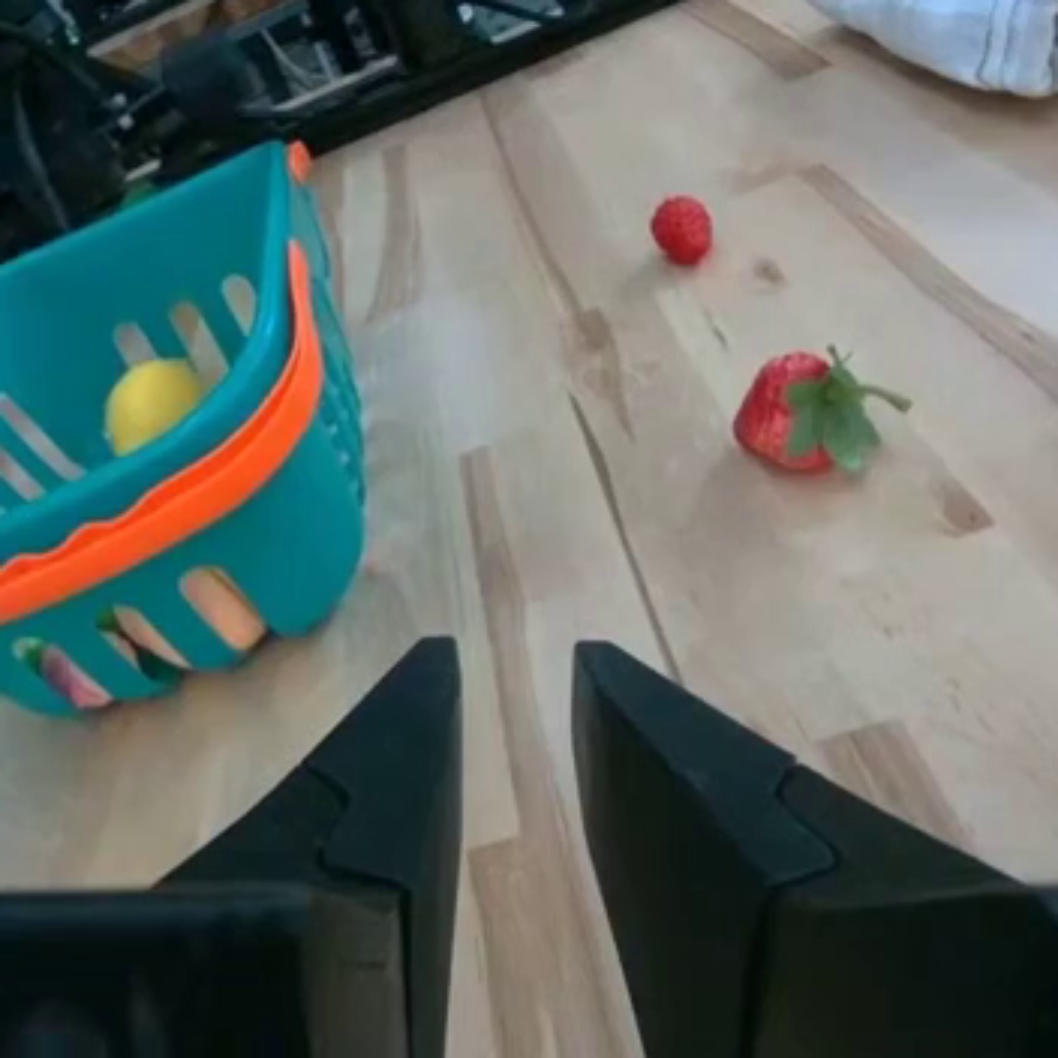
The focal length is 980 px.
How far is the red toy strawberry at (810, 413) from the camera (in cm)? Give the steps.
Actual size ~ 3.6 cm
Edge pixels: (758, 378), (868, 452)
Size in pixels = sqrt((868 - 758)**2 + (452 - 378)**2) = 133 px
Depth = focal length * actual size / size in pixels = 980 * 3.6 / 133 = 26.5 cm
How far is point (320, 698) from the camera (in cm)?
28.8
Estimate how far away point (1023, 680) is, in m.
0.21
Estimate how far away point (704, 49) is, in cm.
56.6
